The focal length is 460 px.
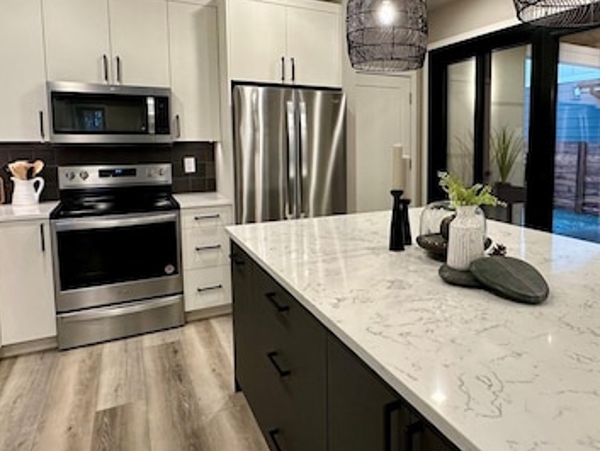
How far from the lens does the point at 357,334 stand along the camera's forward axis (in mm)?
1054

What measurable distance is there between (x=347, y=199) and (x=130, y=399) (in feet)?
6.89

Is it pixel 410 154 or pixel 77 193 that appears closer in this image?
pixel 77 193

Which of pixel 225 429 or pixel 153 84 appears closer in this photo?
pixel 225 429

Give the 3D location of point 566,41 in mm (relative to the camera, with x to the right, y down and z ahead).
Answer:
(2019, -1390, 3040)

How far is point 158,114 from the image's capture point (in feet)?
11.2

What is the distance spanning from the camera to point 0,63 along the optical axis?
10.4 ft

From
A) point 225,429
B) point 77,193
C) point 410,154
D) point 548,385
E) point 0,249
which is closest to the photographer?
point 548,385

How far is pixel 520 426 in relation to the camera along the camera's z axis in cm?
69

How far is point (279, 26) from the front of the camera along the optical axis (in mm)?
3444

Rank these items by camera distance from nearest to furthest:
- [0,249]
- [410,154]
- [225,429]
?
1. [225,429]
2. [0,249]
3. [410,154]

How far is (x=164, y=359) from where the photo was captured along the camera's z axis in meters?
3.03

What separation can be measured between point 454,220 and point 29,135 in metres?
2.97

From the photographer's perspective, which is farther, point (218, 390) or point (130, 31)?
point (130, 31)

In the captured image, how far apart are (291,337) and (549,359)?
844 mm

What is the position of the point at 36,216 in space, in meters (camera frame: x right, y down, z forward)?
(-1.51, -0.08, 3.05)

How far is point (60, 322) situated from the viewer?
10.5 feet

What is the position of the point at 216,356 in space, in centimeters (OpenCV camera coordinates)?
(-47, 77, 302)

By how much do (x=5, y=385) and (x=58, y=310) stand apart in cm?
46

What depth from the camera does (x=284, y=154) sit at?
3.49 meters

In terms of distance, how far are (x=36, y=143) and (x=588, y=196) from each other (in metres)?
4.02

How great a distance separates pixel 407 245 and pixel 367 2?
3.31 feet

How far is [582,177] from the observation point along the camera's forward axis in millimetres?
3128
